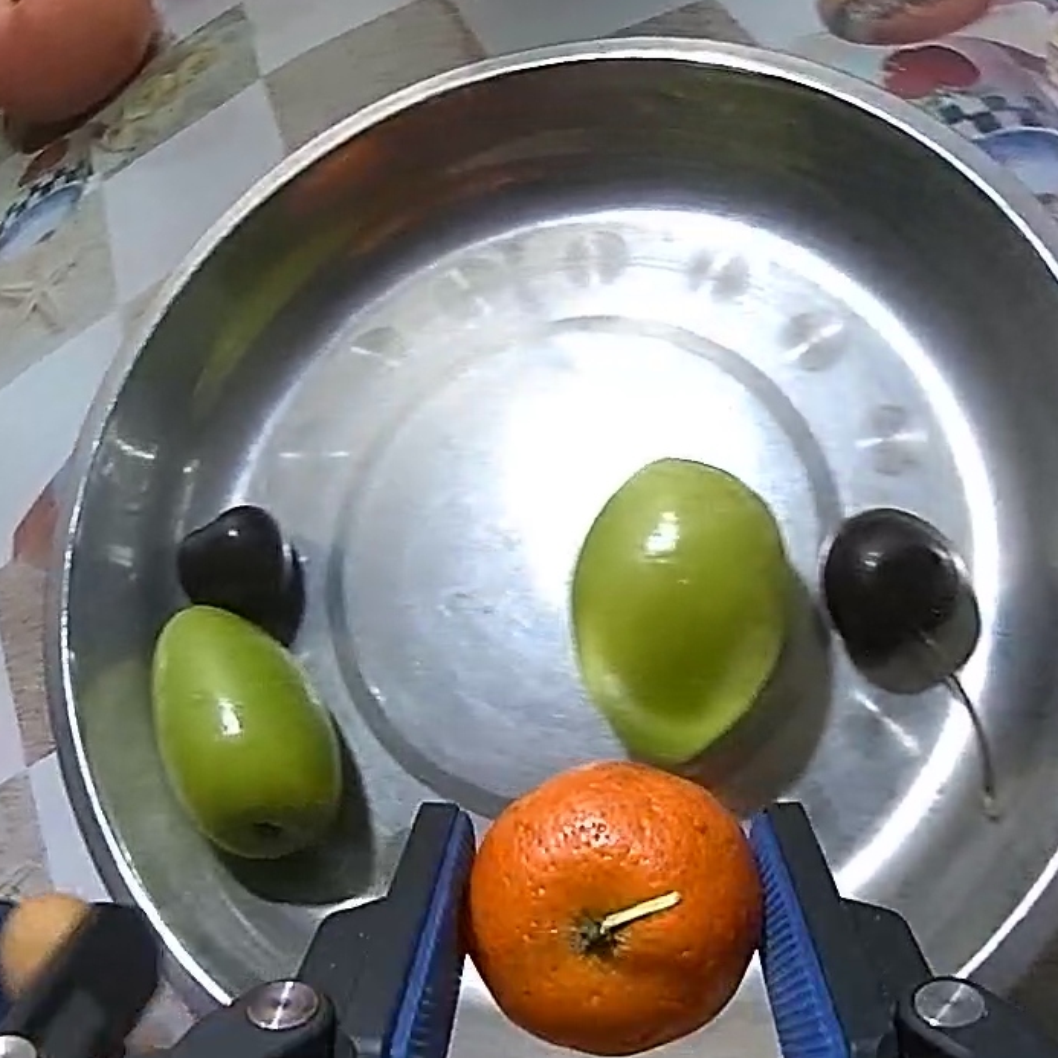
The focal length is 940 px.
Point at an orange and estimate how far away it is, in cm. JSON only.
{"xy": [609, 915], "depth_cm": 10.0}
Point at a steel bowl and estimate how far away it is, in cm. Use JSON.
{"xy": [542, 274], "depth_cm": 21.7}
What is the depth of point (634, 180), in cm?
21.0
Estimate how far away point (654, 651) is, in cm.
15.6
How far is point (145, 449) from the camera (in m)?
0.206
